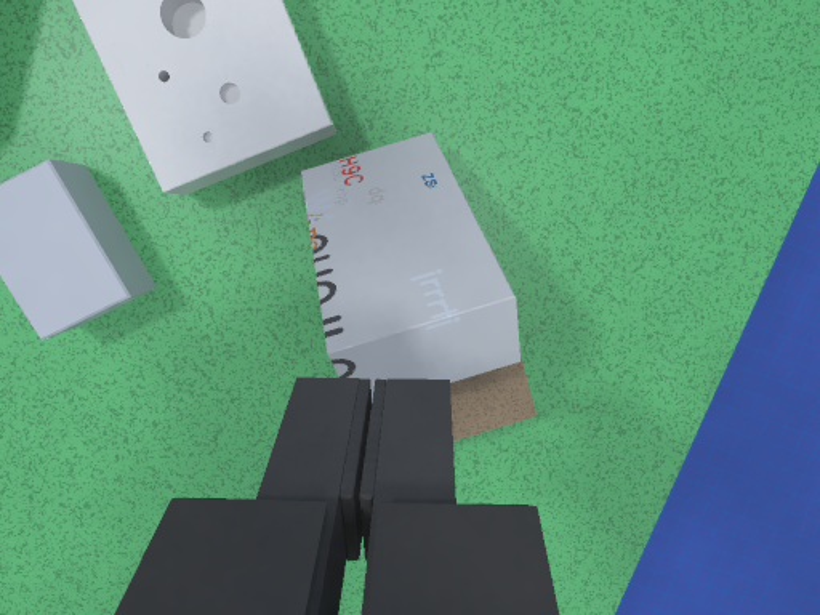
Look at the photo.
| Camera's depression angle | 79° |
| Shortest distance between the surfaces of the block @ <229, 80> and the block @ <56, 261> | 35 mm |
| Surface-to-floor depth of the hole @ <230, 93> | 3 mm |
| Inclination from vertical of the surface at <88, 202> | 0° |
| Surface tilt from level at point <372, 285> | 53° |
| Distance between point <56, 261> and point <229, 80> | 110 mm |
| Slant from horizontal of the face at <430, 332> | 36° |
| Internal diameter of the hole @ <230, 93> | 9 mm |
